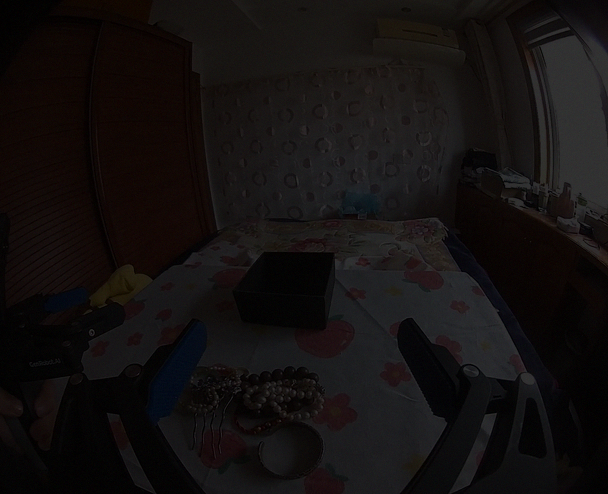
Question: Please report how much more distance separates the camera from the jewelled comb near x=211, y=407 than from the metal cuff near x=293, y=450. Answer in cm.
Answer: Around 2.6 centimetres

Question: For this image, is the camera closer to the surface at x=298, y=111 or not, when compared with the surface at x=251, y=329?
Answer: Nope

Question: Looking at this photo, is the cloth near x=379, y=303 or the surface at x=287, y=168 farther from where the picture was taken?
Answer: The surface at x=287, y=168

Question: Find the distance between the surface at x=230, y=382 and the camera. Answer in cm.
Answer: Around 20.6 centimetres

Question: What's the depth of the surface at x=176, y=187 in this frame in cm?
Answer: Around 113.9 centimetres

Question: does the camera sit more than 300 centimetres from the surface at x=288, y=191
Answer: Nope

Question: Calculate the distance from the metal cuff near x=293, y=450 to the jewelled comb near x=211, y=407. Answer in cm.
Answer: Around 9.0 centimetres

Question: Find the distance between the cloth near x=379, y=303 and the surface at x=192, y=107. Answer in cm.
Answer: Around 150.5 centimetres

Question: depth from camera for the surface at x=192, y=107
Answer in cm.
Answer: Around 112.5 centimetres

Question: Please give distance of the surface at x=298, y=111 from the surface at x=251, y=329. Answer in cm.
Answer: Around 208.3 centimetres

